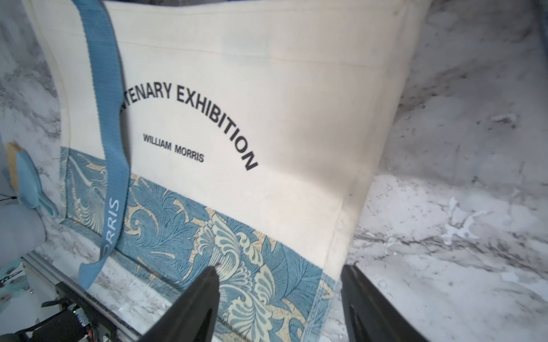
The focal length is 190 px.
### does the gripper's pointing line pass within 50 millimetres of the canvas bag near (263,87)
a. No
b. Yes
a.

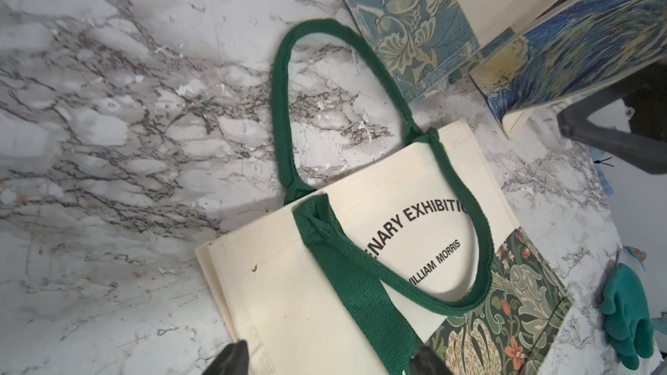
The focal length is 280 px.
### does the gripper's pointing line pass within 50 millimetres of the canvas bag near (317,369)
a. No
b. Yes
a.

